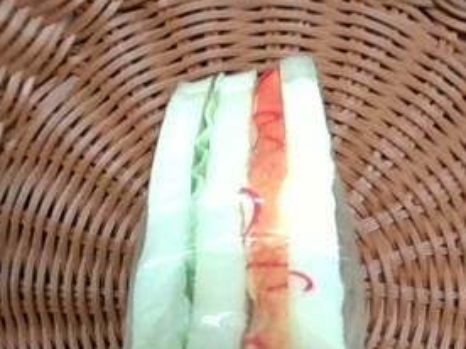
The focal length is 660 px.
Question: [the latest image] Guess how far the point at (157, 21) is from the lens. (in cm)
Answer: 23.8 centimeters

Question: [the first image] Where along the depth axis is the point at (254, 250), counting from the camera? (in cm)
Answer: 15.8 centimeters

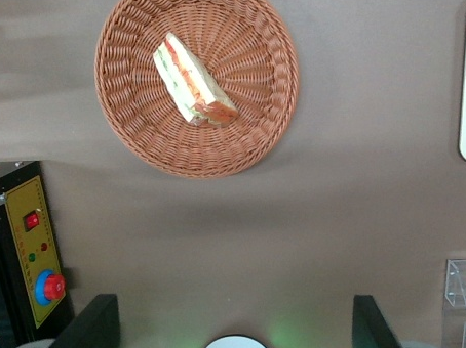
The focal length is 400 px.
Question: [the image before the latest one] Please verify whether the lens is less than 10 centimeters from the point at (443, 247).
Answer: no

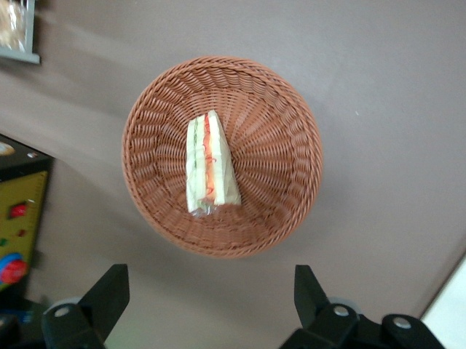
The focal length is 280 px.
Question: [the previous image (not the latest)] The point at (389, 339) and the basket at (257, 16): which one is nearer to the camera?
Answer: the point at (389, 339)

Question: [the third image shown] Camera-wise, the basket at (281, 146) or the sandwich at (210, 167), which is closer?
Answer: the sandwich

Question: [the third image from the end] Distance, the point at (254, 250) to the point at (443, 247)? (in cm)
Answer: 9.3 centimeters

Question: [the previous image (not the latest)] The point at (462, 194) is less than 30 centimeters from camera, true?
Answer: no

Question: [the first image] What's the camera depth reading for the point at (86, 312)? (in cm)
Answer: 23.5 centimeters

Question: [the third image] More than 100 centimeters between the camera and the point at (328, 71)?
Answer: no

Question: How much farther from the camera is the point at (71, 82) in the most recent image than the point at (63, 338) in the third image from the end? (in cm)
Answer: 22.9 centimeters

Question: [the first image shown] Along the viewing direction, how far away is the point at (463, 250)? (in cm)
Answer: 22.0 centimeters

